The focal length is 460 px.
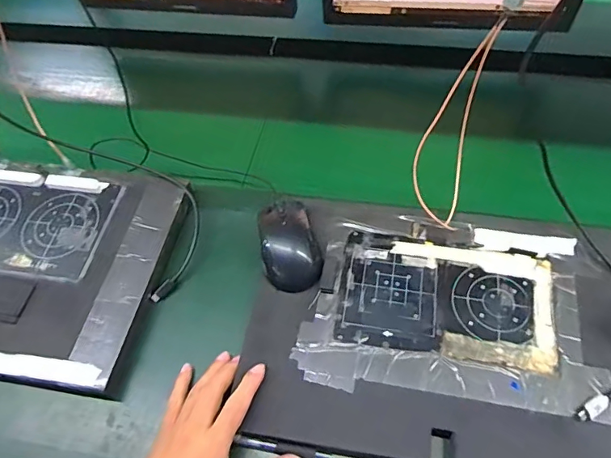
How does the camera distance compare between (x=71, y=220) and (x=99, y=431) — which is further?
(x=71, y=220)

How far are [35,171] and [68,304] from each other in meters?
0.20

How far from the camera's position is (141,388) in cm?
47.0

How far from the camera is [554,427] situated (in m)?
0.40

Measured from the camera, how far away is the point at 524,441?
398 millimetres

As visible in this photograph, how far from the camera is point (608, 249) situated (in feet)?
1.58

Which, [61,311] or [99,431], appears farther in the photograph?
[61,311]

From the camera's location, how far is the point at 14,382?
46.0 centimetres

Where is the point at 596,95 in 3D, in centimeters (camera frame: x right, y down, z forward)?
(45.4, -20.7, 71.4)

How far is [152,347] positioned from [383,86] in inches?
22.97

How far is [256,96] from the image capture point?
0.95 m

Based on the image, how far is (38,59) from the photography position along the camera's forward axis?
80.7cm

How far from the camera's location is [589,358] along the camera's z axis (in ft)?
1.40

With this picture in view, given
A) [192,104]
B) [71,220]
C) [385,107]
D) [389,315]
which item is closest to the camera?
[389,315]

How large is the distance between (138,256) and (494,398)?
0.39 metres

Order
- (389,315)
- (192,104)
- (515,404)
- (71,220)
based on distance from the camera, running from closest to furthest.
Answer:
(515,404), (389,315), (71,220), (192,104)

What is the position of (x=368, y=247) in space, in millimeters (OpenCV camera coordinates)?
(69, 20, 509)

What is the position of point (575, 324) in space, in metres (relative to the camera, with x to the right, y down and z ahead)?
(0.263, 0.092, 0.446)

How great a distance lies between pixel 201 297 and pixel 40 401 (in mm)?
180

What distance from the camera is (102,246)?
0.53m

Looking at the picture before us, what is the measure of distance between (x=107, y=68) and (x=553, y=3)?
71.4 centimetres

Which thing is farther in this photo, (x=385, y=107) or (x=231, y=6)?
(x=385, y=107)

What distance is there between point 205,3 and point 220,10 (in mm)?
26
